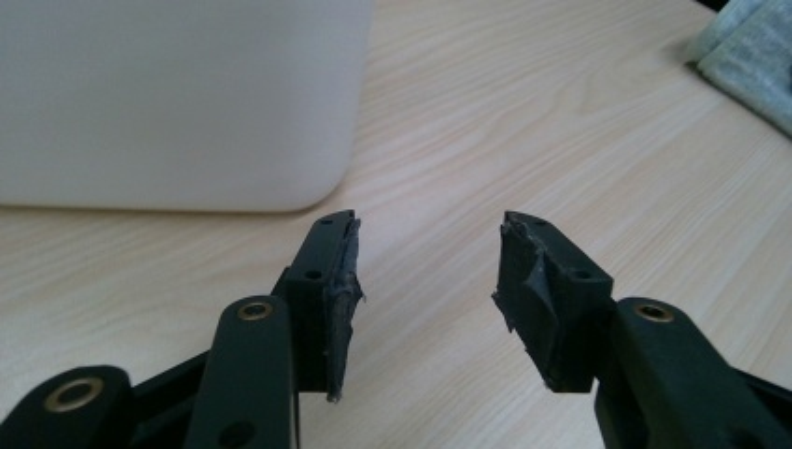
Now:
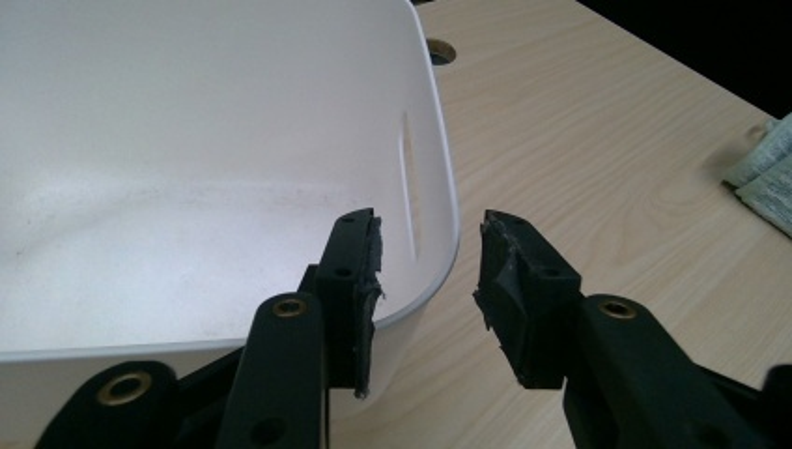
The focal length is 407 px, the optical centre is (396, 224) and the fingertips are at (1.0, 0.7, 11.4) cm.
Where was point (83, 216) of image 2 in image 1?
out of view
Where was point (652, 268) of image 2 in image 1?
[616, 118]
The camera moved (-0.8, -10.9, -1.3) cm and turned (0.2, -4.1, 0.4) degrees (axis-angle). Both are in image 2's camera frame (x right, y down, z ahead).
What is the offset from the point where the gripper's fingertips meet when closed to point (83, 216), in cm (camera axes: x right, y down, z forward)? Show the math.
In image 1: out of view, so can't triangulate
Estimated depth ~ 26.1 cm
Right of the camera ~ -20.3 cm
Down from the camera ~ -0.6 cm
Offset = (right, down, depth) - fingertips = (-20.3, -0.6, 26.1) - (1.0, 0.7, 11.4) = (-21.3, -1.3, 14.7) cm
Between the fingers? no
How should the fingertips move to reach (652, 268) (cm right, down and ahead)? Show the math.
In image 1: (616, 118)
Lens distortion: small
With the camera's turn undone = (616, 118) rotated by (-0.2, 4.1, -0.4) degrees = (654, 113)
Disparity in y = 113 - 268 = -155 px
Pixels from centre = 113 - 224 = -111 px
Depth = (focal length * move down - pixels from centre * move ahead) / disparity = (407 * (-10.9) - (-111) * (-1.3)) / (-155) = (-4436.3 - 144.3) / (-155) = -4580.6 / (-155) = 29.6 cm
Right of the camera ~ 18.9 cm
Down from the camera ~ 3.2 cm
Offset = (right, down, depth) - fingertips = (18.9, 3.2, 29.6) - (1.0, 0.7, 11.4) = (17.9, 2.5, 18.2) cm
Between the fingers? no
